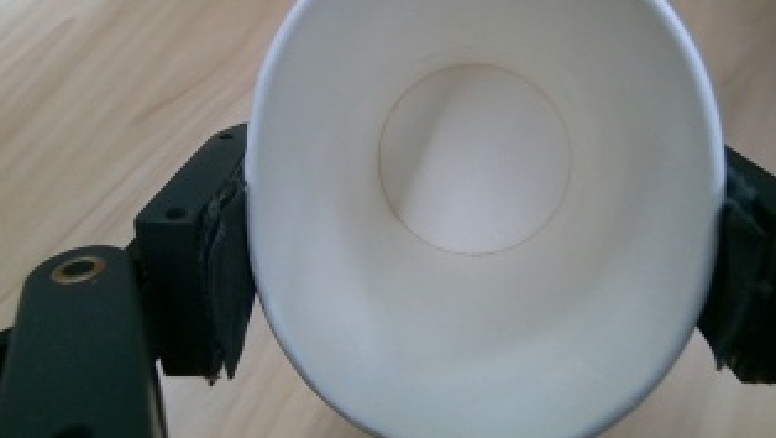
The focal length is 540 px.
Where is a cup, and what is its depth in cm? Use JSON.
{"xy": [483, 186], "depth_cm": 13.0}
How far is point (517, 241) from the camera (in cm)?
12.9
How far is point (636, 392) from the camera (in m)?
0.077
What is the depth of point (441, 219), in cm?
13.4
